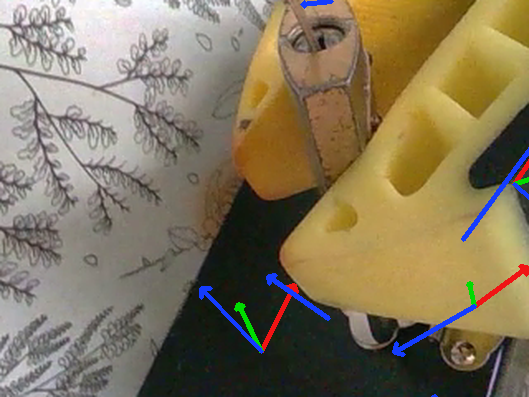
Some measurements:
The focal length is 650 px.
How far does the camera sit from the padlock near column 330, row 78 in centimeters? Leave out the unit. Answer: 8.7
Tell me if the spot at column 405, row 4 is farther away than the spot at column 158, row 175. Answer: no
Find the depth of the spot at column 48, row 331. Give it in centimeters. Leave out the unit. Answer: 14.5
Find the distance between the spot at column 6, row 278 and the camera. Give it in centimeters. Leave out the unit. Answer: 13.4
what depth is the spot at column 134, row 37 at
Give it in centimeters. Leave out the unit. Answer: 15.2
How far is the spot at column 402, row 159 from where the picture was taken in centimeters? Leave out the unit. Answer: 9.0
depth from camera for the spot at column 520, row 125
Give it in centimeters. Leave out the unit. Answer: 7.6
